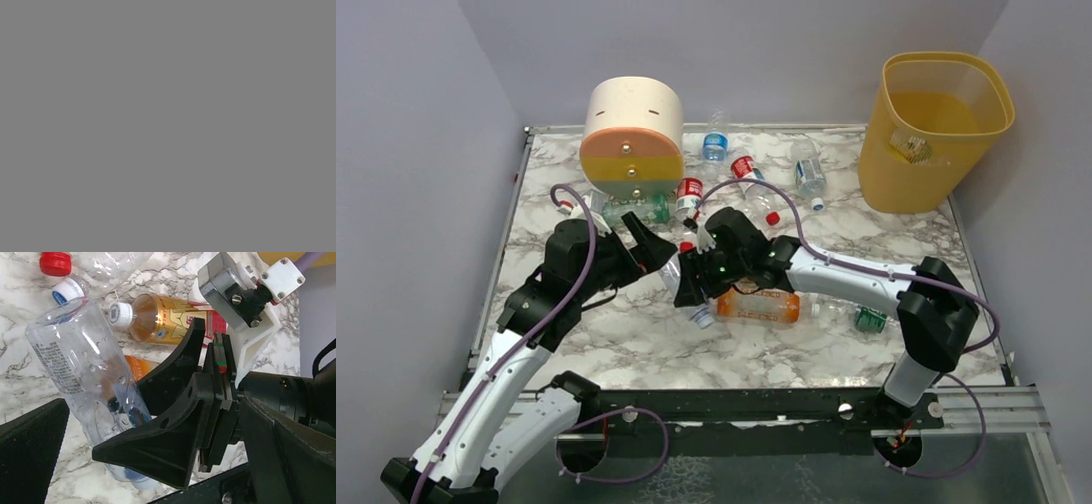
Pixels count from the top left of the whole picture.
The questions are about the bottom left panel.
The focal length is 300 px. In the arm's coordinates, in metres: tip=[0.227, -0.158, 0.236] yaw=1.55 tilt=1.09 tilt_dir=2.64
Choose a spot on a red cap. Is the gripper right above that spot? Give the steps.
Red cap: pixel (56, 263)
Where the gripper would land: (75, 396)
Error right in the picture: about 0.024 m (measured parallel to the ground, though from here the point appears left of the landing spot)
Error up in the picture: about 0.130 m
Picture right, in the arm's axes = (cos(yaw), sin(yaw)) = (cos(1.55), sin(1.55)) = (0.021, 1.000)
Picture up, in the arm's axes = (-sin(yaw), cos(yaw)) = (-1.000, 0.021)
Move = error right * picture right + error up * picture up = 0.024 * (0.021, 1.000) + 0.130 * (-1.000, 0.021) = (-0.129, 0.027) m
Goal = tip + move = (0.227, -0.158) + (-0.129, 0.027) = (0.098, -0.131) m
Length of the move = sqrt((-0.129)^2 + 0.027^2) = 0.132 m
Lined up (within 0.02 m)? 0.132 >= 0.02, so no
